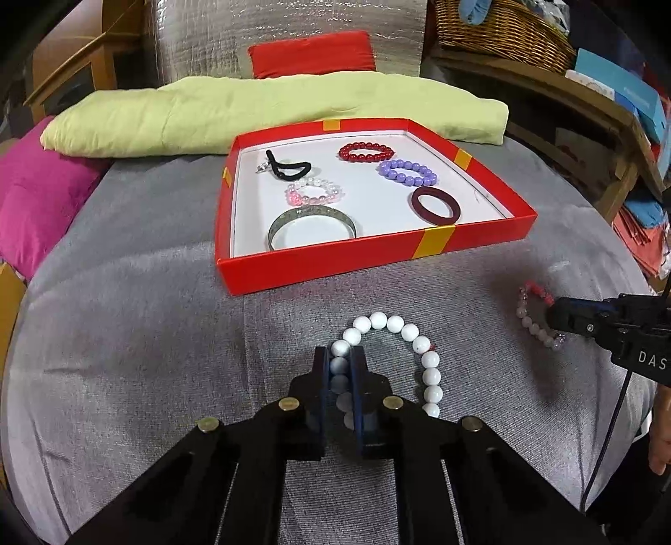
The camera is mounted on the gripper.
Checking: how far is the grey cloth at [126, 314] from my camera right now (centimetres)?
Maybe 14.2 centimetres.
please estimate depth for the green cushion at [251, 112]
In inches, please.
11.2 inches.
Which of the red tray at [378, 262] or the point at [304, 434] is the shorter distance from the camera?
Going with the point at [304, 434].
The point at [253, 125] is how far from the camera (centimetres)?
Looks like 29.2 centimetres.
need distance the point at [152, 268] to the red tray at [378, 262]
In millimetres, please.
Estimated: 177 millimetres.
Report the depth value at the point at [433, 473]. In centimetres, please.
That's 4.8 centimetres.
